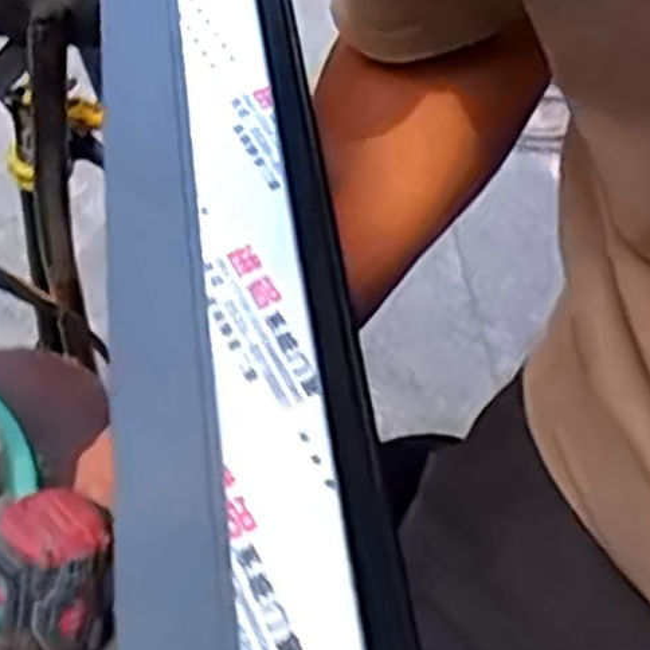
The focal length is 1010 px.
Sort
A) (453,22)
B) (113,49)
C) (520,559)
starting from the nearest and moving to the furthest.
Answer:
1. (113,49)
2. (453,22)
3. (520,559)

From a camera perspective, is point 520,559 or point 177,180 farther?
point 520,559

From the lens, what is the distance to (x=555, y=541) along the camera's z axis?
23.54 inches

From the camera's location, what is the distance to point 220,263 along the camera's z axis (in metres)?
0.265

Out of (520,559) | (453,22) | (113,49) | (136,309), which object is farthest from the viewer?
(520,559)

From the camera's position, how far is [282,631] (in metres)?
0.218

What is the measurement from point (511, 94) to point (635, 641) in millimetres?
301

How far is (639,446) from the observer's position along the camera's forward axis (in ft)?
1.264

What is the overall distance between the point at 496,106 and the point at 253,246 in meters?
0.273

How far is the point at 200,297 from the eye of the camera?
0.852 feet

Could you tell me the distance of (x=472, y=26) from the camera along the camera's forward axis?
17.68 inches

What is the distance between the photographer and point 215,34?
312mm

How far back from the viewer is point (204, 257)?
0.265 m

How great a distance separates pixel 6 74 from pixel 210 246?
68.4cm

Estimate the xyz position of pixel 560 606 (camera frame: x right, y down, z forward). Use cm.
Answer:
(12.7, 15.2, 59.6)

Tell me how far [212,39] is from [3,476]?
66.3 centimetres

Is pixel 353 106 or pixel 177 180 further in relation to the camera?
pixel 353 106

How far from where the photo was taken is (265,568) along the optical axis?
0.225 m

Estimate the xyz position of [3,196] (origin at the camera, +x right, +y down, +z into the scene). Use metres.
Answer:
(-0.633, -0.251, 1.921)

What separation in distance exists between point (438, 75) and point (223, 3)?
18.8 cm

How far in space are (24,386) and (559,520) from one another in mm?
683

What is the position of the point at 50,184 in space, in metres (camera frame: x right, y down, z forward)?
(-0.241, -0.123, 0.860)
